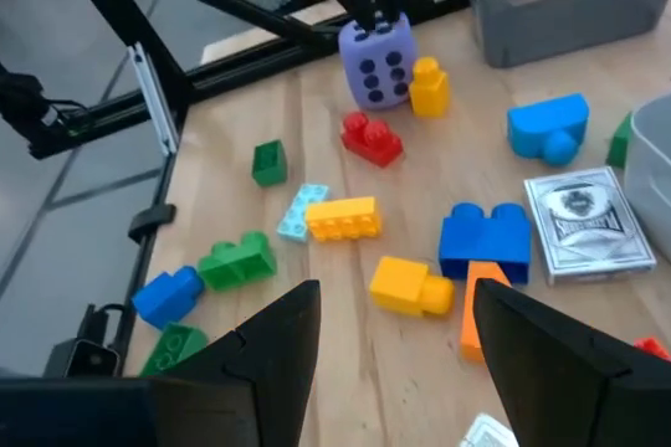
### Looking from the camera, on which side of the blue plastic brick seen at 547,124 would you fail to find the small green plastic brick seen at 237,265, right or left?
Right.

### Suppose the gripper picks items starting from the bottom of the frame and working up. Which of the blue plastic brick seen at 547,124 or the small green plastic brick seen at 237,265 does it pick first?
The small green plastic brick.

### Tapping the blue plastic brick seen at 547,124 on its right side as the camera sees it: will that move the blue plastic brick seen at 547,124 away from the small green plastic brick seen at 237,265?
No.

